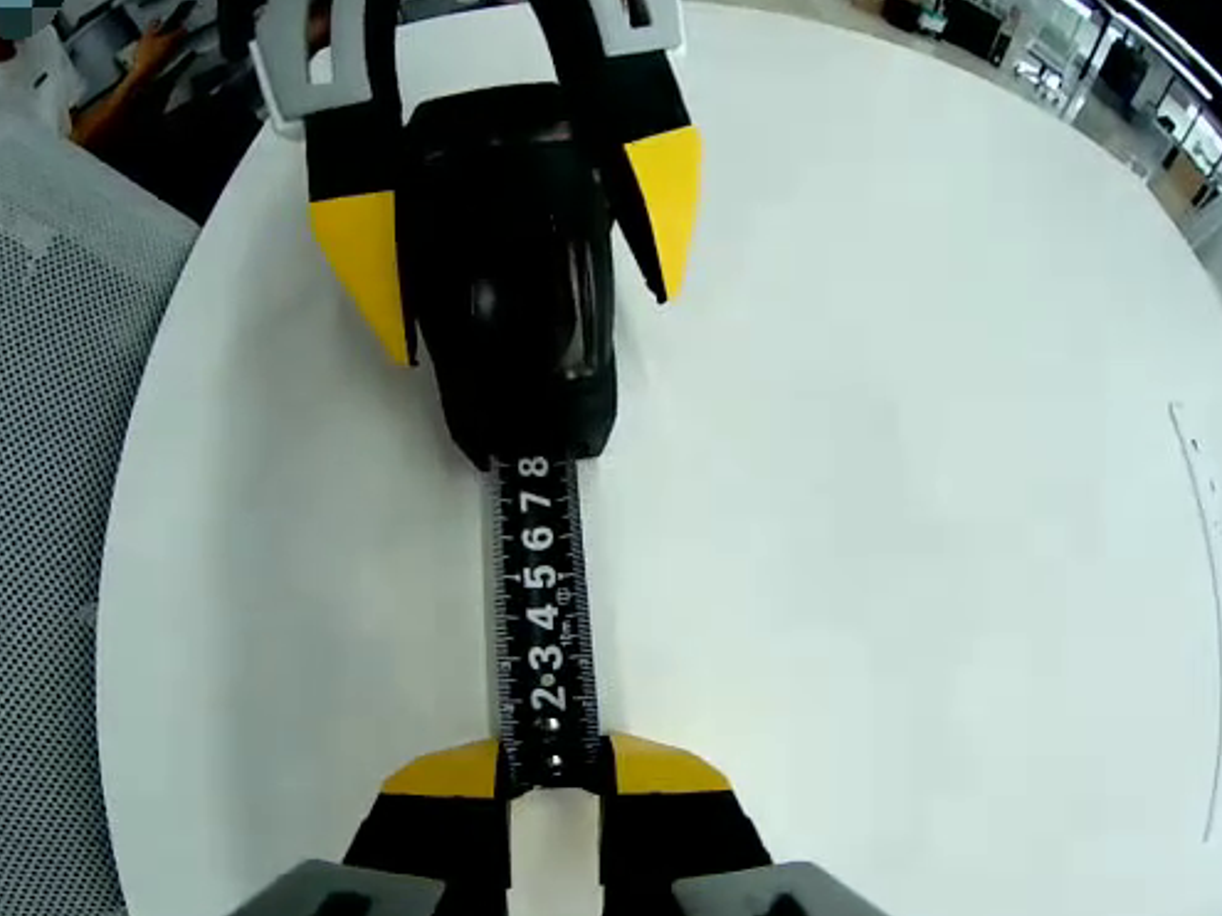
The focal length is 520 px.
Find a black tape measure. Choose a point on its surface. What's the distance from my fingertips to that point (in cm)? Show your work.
Where the fingertips would meet: pixel (575, 734), depth ≈ 12.5 cm
Black tape measure: pixel (549, 739), depth ≈ 11.3 cm
Forward = object depth − fingertip depth = 11.3 − 12.5 = -1.2 cm
Right of the fingertips ≈ -0.7 cm
Down from the fingertips ≈ -0.5 cm
Distance = √(forward² + right² + down²) = √((-1.2)² + (-0.7)² + (-0.5)²) = 1.5 cm
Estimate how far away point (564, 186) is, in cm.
8.9
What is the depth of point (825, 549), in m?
0.138
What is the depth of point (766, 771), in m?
0.118
